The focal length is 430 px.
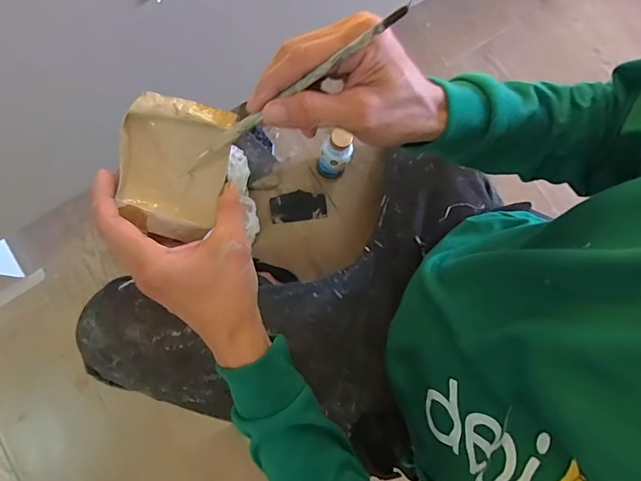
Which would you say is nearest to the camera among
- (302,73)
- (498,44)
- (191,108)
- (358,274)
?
(302,73)

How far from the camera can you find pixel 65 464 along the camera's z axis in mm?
786

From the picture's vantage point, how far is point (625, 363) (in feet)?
0.74

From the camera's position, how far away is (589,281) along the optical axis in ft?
0.94

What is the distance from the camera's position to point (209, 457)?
0.82 metres

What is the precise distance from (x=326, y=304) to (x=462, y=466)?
223 mm

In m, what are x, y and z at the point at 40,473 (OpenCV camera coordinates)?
(-0.541, 0.450, 0.778)

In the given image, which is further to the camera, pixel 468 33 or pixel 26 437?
pixel 468 33

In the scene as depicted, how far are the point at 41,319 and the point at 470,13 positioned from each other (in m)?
1.18

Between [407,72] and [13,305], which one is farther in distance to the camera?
[13,305]

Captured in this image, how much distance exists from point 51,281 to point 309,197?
1.855ft

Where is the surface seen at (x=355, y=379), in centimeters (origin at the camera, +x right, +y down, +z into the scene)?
(3.8, 15.7, 48.7)

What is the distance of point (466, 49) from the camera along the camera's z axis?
102.9 cm

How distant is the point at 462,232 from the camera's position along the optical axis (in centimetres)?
58.8

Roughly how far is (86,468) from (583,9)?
1490mm

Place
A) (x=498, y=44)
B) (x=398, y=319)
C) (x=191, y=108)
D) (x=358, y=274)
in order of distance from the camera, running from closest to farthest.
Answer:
(x=191, y=108) → (x=398, y=319) → (x=358, y=274) → (x=498, y=44)

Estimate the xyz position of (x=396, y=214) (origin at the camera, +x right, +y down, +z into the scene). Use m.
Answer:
(0.115, -0.042, 0.678)

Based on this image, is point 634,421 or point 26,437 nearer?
point 634,421

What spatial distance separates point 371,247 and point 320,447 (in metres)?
0.35

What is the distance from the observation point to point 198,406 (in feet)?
1.42

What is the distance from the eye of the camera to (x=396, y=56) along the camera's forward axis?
26.8cm

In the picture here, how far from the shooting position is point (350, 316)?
1.745 feet

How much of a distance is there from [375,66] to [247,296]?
0.564 ft
